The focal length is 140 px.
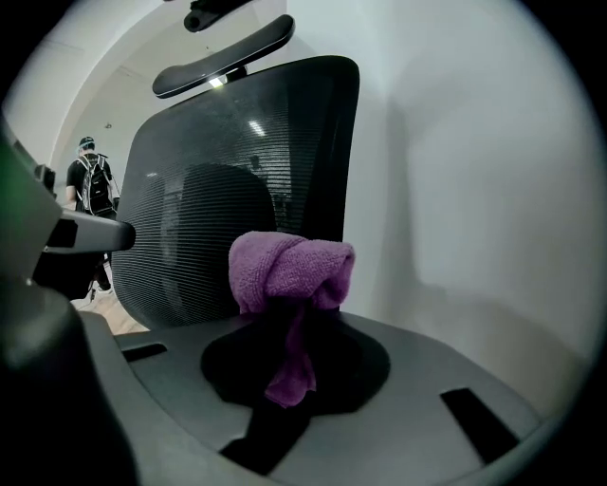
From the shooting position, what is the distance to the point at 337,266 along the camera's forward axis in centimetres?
7.8

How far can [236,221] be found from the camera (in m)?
0.135

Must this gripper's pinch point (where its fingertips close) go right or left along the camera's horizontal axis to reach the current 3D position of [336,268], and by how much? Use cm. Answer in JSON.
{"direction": "right", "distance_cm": 2.8}

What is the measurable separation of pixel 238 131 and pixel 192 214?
0.114 metres

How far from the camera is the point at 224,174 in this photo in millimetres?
140

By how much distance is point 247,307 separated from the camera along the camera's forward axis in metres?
0.083

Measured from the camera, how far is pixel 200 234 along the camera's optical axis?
140mm

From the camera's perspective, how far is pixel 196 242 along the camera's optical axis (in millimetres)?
140

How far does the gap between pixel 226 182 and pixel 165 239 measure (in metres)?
0.117

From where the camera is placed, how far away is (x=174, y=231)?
0.148 metres

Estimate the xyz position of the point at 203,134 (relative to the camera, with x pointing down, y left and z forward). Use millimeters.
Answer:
(-148, 133, 152)

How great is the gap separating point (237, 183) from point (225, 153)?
49 mm

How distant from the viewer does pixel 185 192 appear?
0.149 m

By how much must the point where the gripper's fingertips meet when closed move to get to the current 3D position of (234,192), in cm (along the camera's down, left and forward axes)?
(-10.2, 5.9, 3.0)

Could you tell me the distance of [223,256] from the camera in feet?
0.440

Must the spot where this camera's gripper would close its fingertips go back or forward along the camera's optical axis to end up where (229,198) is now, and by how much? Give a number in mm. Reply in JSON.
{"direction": "forward", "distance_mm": 31}

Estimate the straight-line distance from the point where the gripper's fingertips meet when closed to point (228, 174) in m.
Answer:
0.147

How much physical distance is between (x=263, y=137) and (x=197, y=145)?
0.333 feet

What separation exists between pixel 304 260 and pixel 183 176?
0.647ft

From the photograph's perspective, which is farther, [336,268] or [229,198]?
[229,198]

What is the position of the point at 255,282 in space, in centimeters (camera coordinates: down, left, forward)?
(2.5, 2.5, 8.0)

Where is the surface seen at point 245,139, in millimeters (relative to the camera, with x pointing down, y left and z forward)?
(-116, 62, 140)

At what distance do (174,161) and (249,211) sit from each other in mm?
163

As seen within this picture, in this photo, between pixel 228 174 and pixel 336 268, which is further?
pixel 228 174
